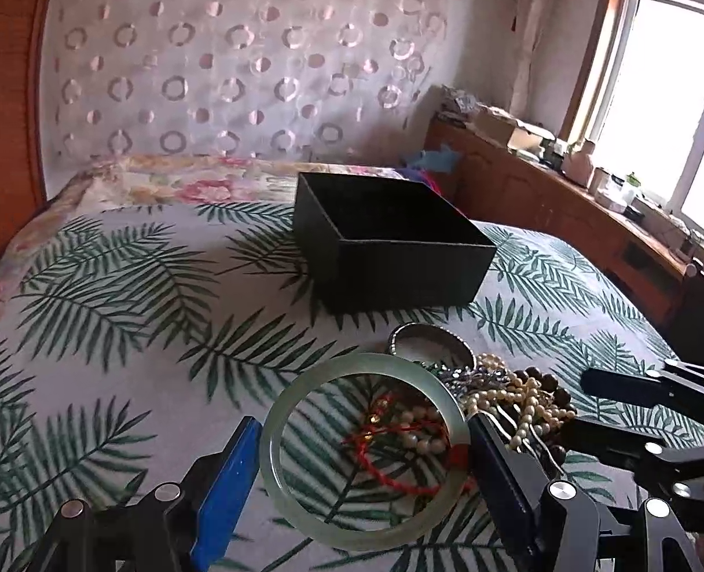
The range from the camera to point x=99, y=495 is 0.11 metres.
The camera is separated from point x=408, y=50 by 1.82 metres.
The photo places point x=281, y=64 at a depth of 1.71 metres.
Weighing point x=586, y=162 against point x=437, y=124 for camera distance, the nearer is point x=586, y=162.
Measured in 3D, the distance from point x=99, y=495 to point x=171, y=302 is 0.14 metres.
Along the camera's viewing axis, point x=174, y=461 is 0.14 metres out.
